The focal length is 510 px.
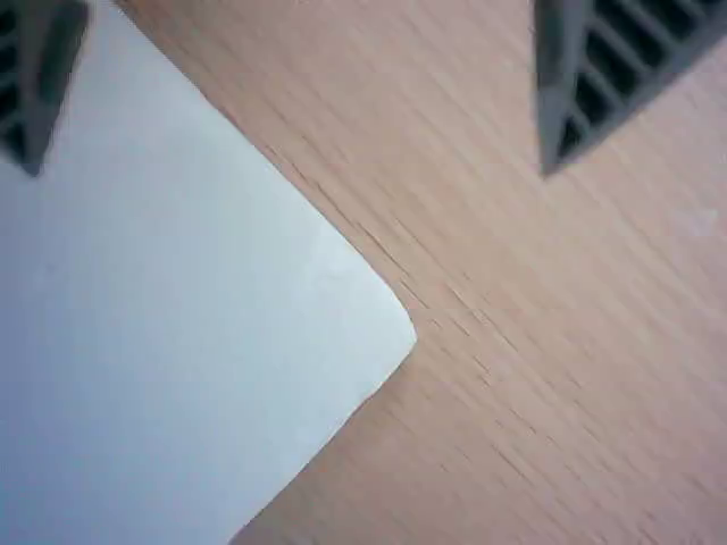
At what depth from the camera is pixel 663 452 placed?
21.1cm

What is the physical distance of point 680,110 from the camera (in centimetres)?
19.7

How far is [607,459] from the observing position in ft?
0.702

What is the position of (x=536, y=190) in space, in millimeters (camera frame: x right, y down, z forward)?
(70, -33, 207)

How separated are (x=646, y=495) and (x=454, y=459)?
79mm

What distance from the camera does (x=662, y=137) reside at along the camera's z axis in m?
0.199

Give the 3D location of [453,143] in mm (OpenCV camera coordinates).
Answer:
(37, -52, 209)

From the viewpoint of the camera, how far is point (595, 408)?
213 mm

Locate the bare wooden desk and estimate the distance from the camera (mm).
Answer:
[545,376], 215 mm

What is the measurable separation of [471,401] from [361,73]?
0.145 meters

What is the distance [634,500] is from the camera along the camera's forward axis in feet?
0.701

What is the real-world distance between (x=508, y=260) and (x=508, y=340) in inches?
1.32

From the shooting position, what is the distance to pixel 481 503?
221mm

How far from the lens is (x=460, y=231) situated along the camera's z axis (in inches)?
8.38

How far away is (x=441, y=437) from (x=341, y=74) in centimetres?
15.9
